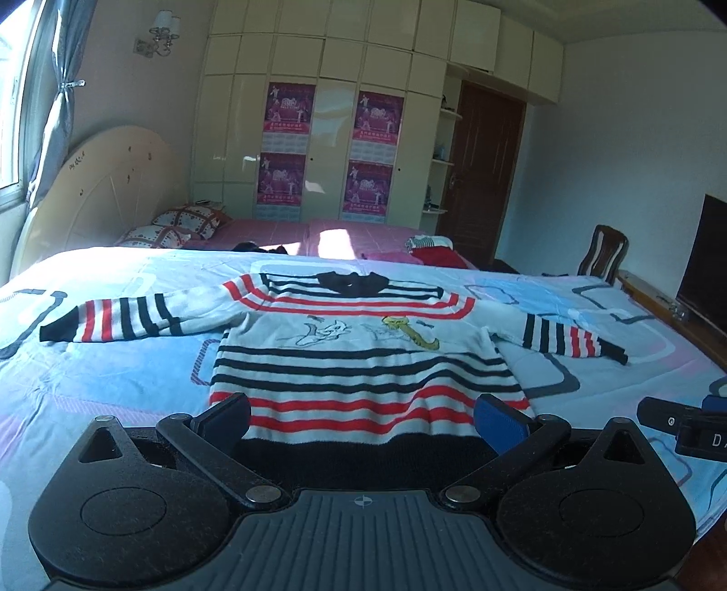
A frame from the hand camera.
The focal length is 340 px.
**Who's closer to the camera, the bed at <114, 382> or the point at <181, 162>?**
The bed at <114, 382>.

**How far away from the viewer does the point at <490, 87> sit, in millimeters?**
Approx. 2889 millimeters.

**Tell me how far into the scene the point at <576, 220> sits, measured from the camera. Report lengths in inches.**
Approx. 105.5 inches.

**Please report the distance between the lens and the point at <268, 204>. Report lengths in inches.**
Approx. 109.4 inches.

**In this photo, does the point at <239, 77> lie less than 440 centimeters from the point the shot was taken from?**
Yep.

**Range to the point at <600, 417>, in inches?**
Approx. 16.0 inches.

